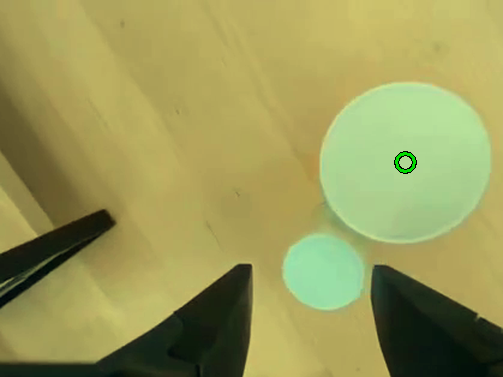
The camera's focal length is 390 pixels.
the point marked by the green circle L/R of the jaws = right
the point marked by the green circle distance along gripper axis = 0.9 centimetres
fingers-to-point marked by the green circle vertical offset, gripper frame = up 3.1 centimetres
